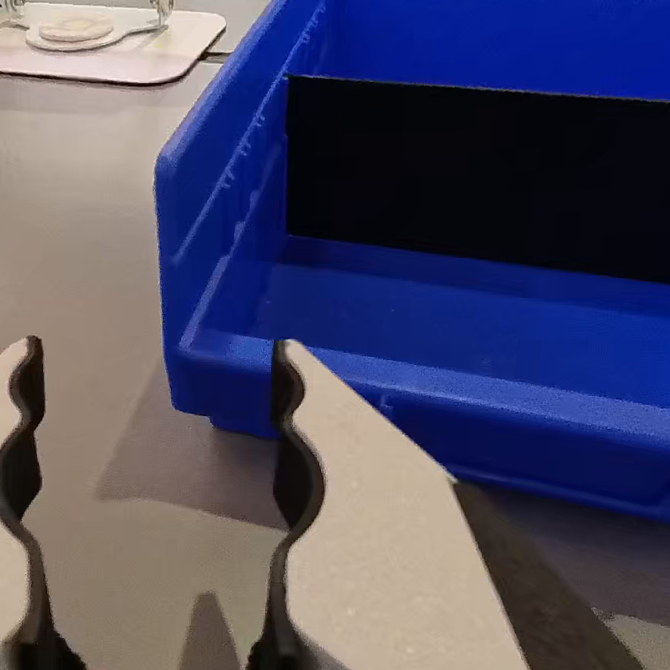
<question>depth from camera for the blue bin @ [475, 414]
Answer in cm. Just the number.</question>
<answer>18.2</answer>
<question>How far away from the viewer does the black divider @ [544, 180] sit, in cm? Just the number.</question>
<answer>30.1</answer>
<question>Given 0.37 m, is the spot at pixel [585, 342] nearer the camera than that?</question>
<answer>yes</answer>
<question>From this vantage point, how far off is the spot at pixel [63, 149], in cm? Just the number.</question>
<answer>38.9</answer>
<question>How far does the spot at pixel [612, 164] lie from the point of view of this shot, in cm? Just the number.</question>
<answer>29.4</answer>
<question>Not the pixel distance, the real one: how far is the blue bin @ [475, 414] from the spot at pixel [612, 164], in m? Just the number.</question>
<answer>0.155</answer>
